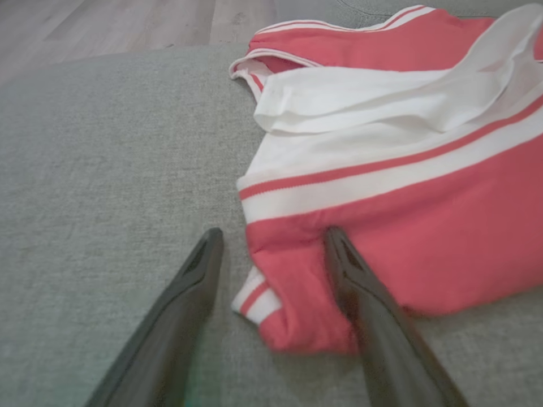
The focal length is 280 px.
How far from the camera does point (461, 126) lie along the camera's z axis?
0.110 meters

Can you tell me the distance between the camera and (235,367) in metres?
0.073

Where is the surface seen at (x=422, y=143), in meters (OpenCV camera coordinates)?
(0.059, -0.024, 0.108)

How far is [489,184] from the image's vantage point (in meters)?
0.095

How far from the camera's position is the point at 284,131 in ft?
0.402

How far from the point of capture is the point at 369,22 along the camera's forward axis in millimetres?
358

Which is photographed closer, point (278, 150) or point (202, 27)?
point (278, 150)

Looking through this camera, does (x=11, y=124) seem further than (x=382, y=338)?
Yes

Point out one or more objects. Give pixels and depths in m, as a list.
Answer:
- wooden floor (82, 27): 1.205 m

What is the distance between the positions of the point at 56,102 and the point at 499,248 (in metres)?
0.244

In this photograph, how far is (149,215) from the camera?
10.8cm

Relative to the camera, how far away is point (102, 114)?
160 millimetres

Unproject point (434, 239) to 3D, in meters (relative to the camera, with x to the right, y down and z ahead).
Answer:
(0.053, 0.012, 0.088)

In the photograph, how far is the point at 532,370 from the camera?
68mm

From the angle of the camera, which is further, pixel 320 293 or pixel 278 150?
pixel 278 150

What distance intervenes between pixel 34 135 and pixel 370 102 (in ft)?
0.591

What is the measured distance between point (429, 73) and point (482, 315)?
0.108 metres

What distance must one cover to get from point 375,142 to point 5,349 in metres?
0.146
